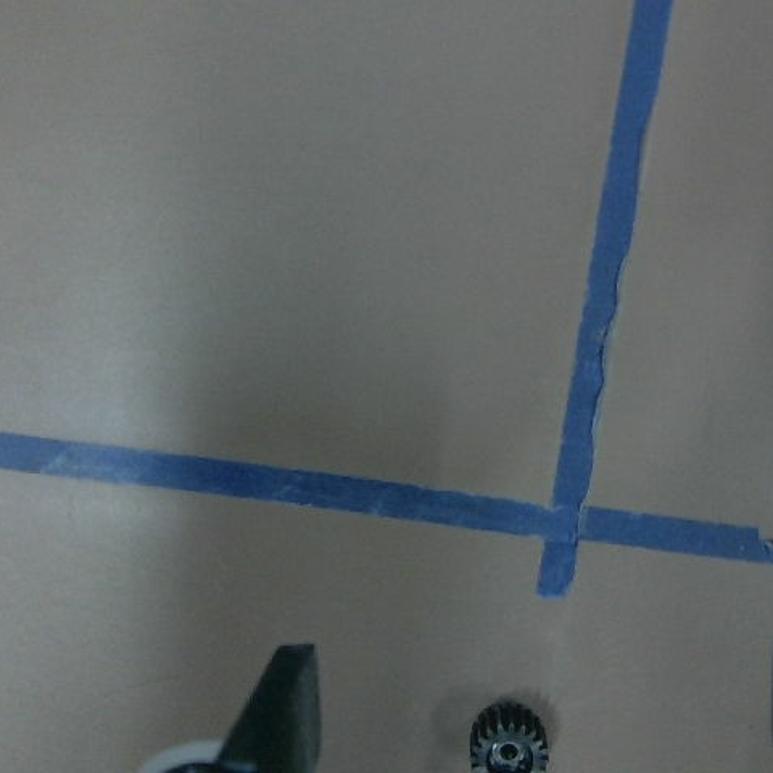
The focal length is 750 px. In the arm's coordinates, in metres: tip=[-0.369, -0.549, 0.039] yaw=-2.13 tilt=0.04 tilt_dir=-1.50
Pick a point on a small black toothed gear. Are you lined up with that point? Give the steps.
Small black toothed gear: at (508, 736)
Spot straight below the gripper: (522, 578)
Error right in the image ≈ -0.005 m
Error up in the image ≈ -0.043 m
Image right, in the arm's axes = (cos(yaw), sin(yaw)) = (cos(-2.13), sin(-2.13)) = (-0.531, -0.848)
Image up, in the arm's axes = (-sin(yaw), cos(yaw)) = (0.848, -0.531)
Move = error right × image right + error up × image up = -0.005 × (-0.531, -0.848) + (-0.043) × (0.848, -0.531) = (-0.034, 0.027) m
Goal = tip + move = (-0.369, -0.549) + (-0.034, 0.027) = (-0.403, -0.522) m
Length of the move = √((-0.034)² + 0.027²) = 0.043 m
Lined up (within 0.02 m)? 0.043 ≥ 0.02, so no
